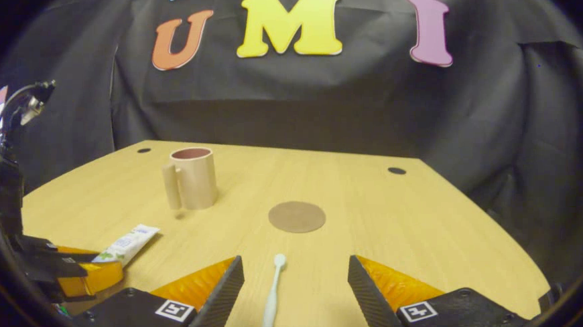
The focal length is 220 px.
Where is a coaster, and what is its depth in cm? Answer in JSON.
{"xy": [295, 216], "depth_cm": 34.0}
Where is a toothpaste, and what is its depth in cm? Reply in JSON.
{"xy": [138, 235], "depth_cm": 22.2}
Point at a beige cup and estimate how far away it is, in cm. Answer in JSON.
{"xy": [188, 170], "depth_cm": 30.7}
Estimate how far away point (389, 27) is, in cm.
49.7
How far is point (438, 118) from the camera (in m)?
0.588
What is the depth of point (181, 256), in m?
0.223
